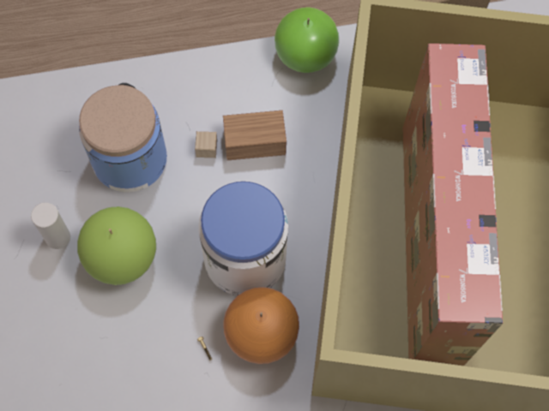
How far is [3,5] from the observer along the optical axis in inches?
76.42

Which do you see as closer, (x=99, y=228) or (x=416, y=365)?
(x=416, y=365)

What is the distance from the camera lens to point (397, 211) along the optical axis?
3.430 ft

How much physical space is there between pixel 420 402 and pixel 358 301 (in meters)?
0.13

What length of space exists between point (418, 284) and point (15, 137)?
49.0 centimetres

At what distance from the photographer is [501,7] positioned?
1.15 m

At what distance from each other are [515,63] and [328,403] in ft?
1.37

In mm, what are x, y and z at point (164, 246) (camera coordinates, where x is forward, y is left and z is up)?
(1031, 121, -45)

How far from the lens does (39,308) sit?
1.00 meters

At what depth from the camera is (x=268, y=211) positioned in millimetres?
916

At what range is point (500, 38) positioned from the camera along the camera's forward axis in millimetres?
976

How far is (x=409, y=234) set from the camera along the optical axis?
1.00 metres

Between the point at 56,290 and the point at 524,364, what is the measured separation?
1.652ft

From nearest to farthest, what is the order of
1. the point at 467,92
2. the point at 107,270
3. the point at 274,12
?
1. the point at 467,92
2. the point at 107,270
3. the point at 274,12

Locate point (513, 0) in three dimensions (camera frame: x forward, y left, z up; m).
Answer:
(1.155, -0.294, 0.253)

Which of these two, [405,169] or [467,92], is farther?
[405,169]

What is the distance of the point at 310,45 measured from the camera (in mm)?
1056
